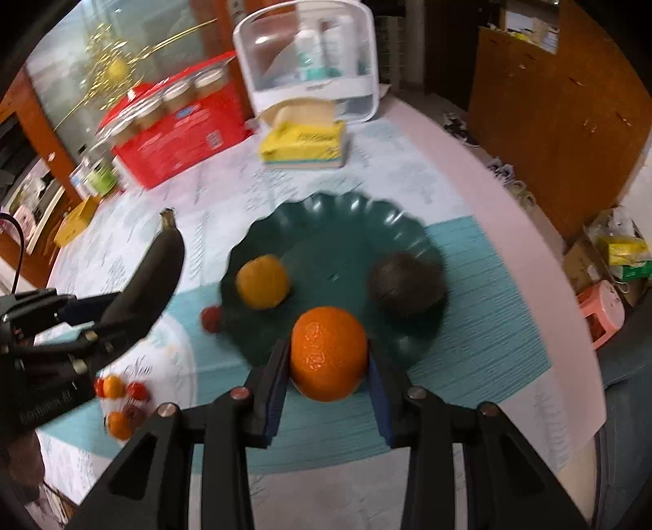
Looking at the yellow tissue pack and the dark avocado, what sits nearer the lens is the dark avocado.
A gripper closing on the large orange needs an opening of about 3 cm.
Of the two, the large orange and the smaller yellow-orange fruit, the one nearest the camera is the large orange.
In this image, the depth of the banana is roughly 13 cm.
